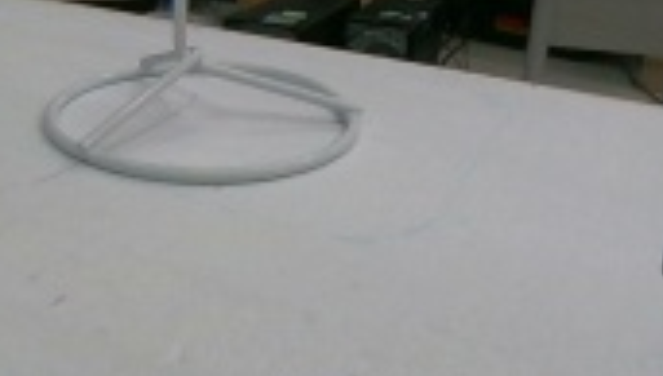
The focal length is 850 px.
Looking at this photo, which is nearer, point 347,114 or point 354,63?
point 347,114

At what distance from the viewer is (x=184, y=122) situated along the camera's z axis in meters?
0.37

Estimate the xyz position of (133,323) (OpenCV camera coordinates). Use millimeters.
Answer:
(-54, 37, 230)

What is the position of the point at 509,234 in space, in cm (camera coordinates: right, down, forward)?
(5.7, 1.4, 29.8)

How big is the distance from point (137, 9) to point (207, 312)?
10.181 feet

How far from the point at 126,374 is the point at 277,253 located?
74 millimetres

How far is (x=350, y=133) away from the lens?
358mm

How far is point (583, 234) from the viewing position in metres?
0.30

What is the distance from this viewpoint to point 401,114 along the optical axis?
1.291 ft

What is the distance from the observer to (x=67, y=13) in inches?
20.85

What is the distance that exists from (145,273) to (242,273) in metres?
0.03

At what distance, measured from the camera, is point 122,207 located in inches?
11.42

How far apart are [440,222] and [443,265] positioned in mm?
30

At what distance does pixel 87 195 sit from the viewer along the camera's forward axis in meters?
0.30

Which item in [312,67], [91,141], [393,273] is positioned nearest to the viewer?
[393,273]

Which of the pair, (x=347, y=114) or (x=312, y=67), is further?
(x=312, y=67)

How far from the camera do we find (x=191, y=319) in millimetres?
235

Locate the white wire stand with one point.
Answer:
(195,122)
